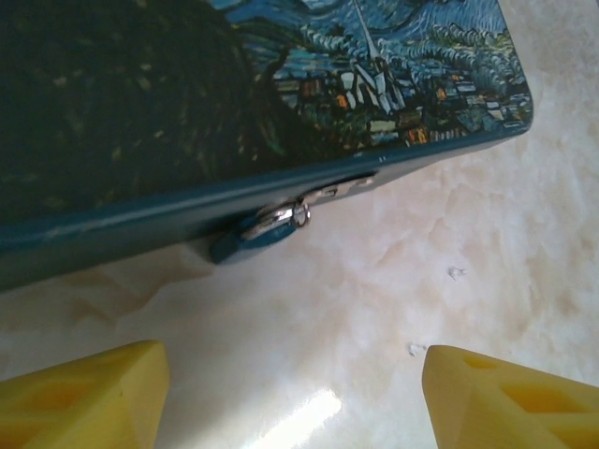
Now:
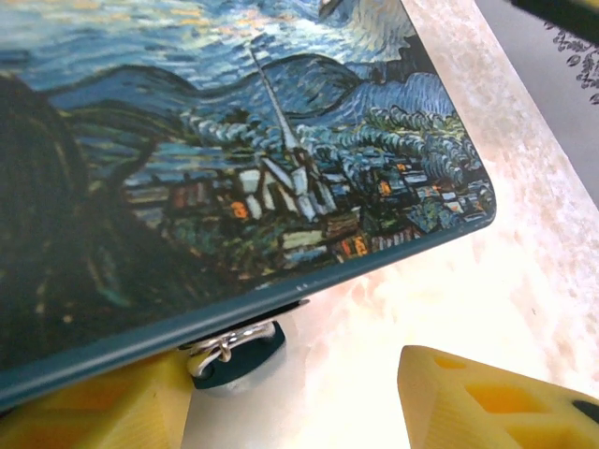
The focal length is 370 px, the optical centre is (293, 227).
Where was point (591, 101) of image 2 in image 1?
out of view
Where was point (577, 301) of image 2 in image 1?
out of view
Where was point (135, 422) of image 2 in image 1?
on the gripper
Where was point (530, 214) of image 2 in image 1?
[575, 127]
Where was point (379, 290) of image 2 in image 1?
hidden
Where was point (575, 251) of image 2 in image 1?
out of view
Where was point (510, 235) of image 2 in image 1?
[552, 141]
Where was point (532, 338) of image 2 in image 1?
[557, 227]
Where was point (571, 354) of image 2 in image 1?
[591, 249]
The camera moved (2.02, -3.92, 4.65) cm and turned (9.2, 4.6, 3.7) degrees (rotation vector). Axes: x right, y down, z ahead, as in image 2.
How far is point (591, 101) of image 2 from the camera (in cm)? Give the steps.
Same point in image 1: out of view, so can't triangulate
Depth ≈ 47.5 cm
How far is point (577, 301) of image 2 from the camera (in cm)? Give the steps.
Same point in image 1: out of view, so can't triangulate
Depth ≈ 30.0 cm
